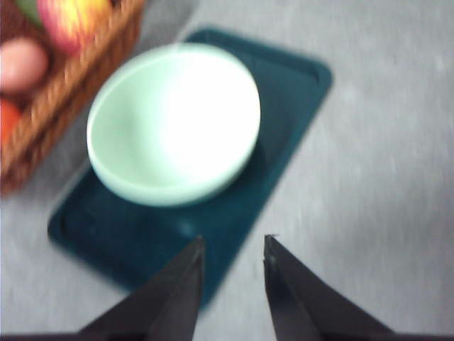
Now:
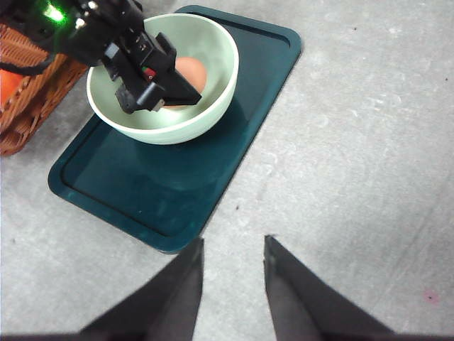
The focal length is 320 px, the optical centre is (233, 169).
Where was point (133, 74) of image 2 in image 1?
moved
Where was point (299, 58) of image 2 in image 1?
[329, 93]
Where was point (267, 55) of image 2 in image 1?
[292, 88]
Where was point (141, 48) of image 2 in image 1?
moved
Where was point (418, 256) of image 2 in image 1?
out of view
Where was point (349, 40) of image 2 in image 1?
[387, 74]
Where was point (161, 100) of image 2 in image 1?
moved
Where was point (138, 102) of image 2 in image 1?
moved
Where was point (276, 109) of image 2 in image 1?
[301, 155]
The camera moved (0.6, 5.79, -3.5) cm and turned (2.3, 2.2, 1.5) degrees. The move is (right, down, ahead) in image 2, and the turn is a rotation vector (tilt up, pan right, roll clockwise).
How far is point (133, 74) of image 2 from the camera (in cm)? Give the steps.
In image 1: it moved, so can't triangulate
Estimated depth ≈ 22.9 cm
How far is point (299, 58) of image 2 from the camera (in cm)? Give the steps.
In image 1: (329, 93)
Lens distortion: small
Without the rotation = (329, 93) rotated by (-2.3, -2.2, -1.5) degrees = (313, 105)
Shift in y = 105 − 58 = 47 px
Pixels from centre = 105 − 169 = -64 px
Depth = (focal length × move down − pixels from centre × move ahead) / shift = (320 × 5.79 − (-64) × (-3.5)) / 47 = (1852.8 − 224) / 47 = 1628.8 / 47 = 34.7 cm
